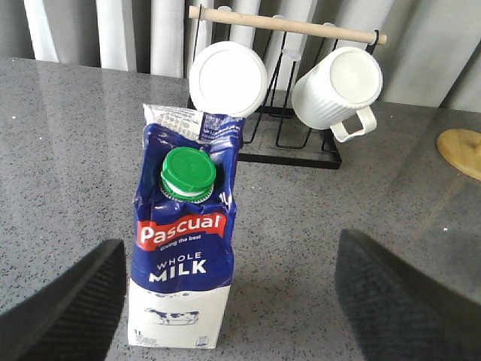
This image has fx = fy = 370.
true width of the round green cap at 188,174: 2.9 centimeters.
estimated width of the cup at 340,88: 11.2 centimeters.
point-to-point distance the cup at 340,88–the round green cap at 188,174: 27.6 centimeters.
